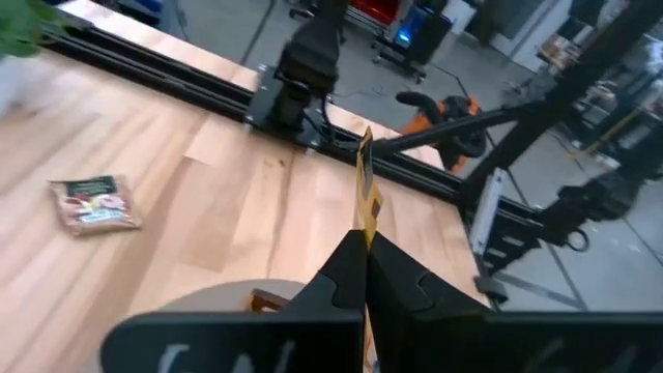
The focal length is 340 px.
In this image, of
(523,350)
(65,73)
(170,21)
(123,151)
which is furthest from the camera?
(170,21)

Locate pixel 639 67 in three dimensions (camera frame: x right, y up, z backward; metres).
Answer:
(3.834, 1.528, -4.173)

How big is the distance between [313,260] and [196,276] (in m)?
0.136

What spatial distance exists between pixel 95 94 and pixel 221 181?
209 millimetres

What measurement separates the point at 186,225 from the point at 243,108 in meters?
0.243

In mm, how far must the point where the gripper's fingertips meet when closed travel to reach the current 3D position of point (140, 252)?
297

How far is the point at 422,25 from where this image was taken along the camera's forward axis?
354.6cm

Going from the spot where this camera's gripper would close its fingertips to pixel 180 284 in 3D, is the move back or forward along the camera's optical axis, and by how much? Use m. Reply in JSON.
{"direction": "forward", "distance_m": 0.211}

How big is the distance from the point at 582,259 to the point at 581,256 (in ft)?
0.091

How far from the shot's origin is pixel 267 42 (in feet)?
9.310

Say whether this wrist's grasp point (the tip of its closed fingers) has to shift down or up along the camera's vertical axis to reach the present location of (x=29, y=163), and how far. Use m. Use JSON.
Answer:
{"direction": "up", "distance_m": 0.046}

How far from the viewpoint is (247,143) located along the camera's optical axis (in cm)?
50.9

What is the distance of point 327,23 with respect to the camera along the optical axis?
44.8 centimetres

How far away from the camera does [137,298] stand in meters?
0.296

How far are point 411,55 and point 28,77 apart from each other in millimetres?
3823

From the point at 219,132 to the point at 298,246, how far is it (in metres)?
0.217

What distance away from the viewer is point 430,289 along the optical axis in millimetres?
66

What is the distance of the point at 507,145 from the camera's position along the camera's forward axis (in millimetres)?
558

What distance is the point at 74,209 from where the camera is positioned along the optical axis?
32.1cm

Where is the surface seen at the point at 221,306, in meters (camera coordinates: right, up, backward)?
(-0.109, -0.112, -0.322)

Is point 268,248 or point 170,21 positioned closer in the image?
point 268,248

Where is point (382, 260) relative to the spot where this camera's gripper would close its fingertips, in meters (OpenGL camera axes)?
(0.002, 0.002, 0.029)

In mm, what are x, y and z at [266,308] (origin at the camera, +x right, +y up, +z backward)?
(-57, -101, -285)

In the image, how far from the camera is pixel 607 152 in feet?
13.721

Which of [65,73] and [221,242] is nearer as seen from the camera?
[221,242]

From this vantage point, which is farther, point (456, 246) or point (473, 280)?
point (456, 246)

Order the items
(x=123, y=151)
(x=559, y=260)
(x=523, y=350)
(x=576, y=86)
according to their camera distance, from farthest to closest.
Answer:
1. (x=559, y=260)
2. (x=576, y=86)
3. (x=123, y=151)
4. (x=523, y=350)
